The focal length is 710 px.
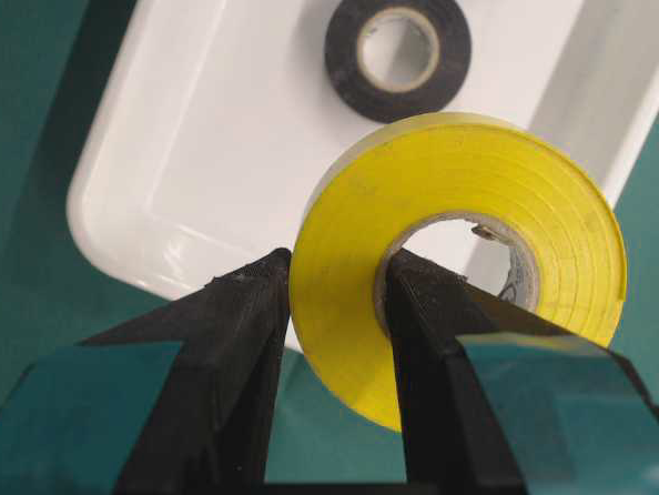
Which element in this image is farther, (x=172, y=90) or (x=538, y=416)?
(x=172, y=90)

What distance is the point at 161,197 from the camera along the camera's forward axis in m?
0.347

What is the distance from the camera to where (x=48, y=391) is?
85mm

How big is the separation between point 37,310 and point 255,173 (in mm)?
130

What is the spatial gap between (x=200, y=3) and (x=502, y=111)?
152 mm

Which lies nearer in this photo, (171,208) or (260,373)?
(260,373)

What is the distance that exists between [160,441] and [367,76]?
267mm

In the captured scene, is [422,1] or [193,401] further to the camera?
[422,1]

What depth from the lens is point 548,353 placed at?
90 mm

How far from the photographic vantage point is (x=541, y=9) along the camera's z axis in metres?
0.335

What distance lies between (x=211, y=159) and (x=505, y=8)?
15.9 centimetres

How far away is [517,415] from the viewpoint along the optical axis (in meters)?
0.080

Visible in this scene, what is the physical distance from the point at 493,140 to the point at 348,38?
7.65 inches

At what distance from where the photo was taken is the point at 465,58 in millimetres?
319

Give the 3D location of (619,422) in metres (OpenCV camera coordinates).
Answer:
(0.031, 0.019, 0.076)

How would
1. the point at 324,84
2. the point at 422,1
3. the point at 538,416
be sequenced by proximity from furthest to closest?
the point at 324,84 → the point at 422,1 → the point at 538,416

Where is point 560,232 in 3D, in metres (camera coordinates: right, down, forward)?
(0.047, -0.003, 0.143)

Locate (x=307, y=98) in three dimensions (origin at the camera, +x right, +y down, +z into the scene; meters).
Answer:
(-0.010, -0.072, 0.342)

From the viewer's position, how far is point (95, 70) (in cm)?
33.8

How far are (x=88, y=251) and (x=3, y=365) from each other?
0.097 m

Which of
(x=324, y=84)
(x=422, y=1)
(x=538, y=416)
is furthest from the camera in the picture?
(x=324, y=84)

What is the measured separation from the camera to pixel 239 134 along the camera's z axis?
344mm

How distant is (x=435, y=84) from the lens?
32.1cm
